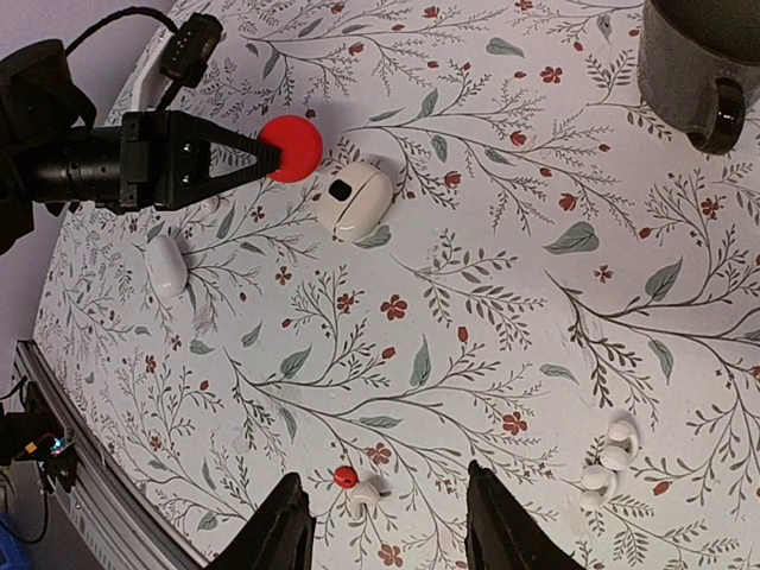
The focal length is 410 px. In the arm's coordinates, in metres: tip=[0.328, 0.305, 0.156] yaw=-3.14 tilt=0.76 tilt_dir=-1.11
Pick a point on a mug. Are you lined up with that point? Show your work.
Mug: pixel (701, 76)
Going straight down, the gripper lands at: (481, 419)
Offset right in the image ≈ 0.148 m
Offset up in the image ≈ 0.164 m
Image right, in the arm's axes = (cos(yaw), sin(yaw)) = (cos(-3.14), sin(-3.14)) = (-1.000, -0.002)
Image up, in the arm's axes = (-sin(yaw), cos(yaw)) = (0.002, -1.000)
Move = offset right * image right + offset up * image up = 0.148 * (-1.000, -0.002) + 0.164 * (0.002, -1.000) = (-0.148, -0.164) m
New position = tip + move = (0.328, 0.305) + (-0.148, -0.164) = (0.180, 0.141) m
Length of the move = sqrt((-0.148)^2 + (-0.164)^2) = 0.221 m
Lined up (within 0.02 m)? 0.221 >= 0.02, so no
